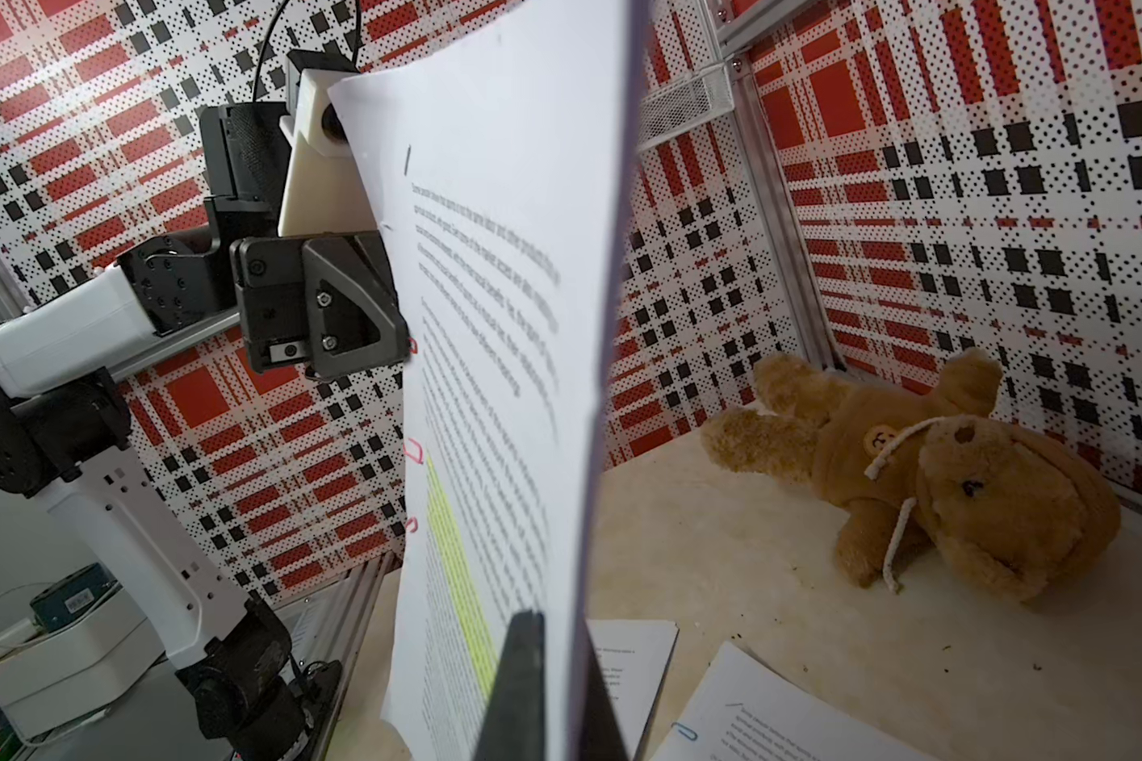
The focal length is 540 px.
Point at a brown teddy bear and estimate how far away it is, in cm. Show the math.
Pixel: (934, 473)
Opposite edges: (837, 563), (1001, 376)
Size in pixels = sqrt((1001 - 837)**2 + (563 - 376)**2) = 249 px
Actual size ~ 20.4 cm
Distance from the camera = focal length * actual size / size in pixels = 540 * 20.4 / 249 = 44.2 cm
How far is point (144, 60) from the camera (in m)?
0.70
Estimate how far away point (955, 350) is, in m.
0.60
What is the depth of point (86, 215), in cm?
73.5
